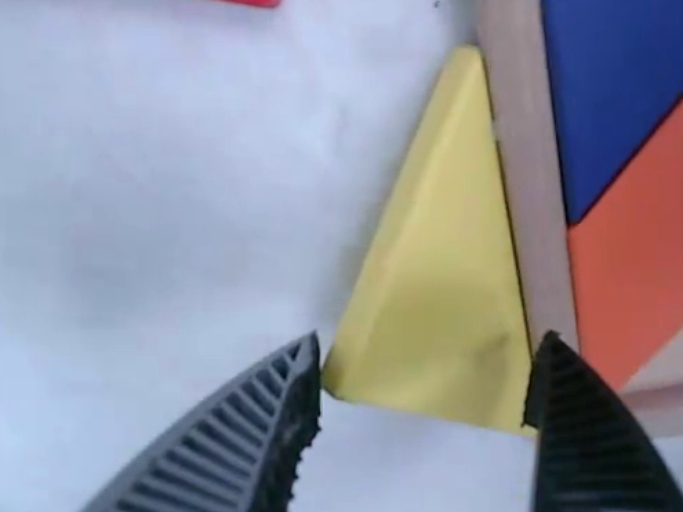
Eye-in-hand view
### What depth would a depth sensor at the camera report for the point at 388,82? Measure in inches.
4.9 inches

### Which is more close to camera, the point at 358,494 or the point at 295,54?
The point at 295,54

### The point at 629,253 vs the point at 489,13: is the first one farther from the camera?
Yes

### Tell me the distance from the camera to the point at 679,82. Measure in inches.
4.6 inches

